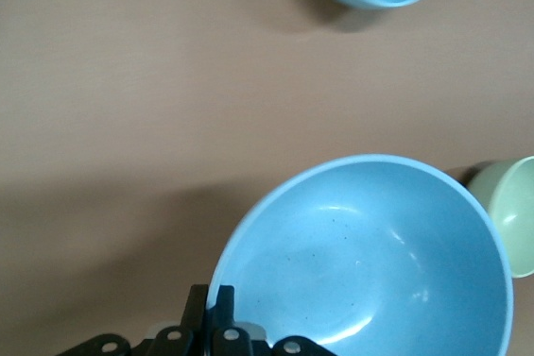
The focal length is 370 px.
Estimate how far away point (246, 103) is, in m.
0.308
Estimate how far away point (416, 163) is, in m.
0.146
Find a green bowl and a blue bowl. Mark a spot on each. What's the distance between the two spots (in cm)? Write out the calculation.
Green bowl: at (503, 186), depth ~ 37.8 cm
Blue bowl: at (370, 257), depth ~ 18.4 cm
Offset across the image ~ 21.3 cm
Depth offset = 37.8 - 18.4 = 19.4 cm
Total distance = sqrt(offset across the image**2 + depth offset**2) = sqrt(21.3**2 + 19.4**2) = 28.8 cm
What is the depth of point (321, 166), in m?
0.143
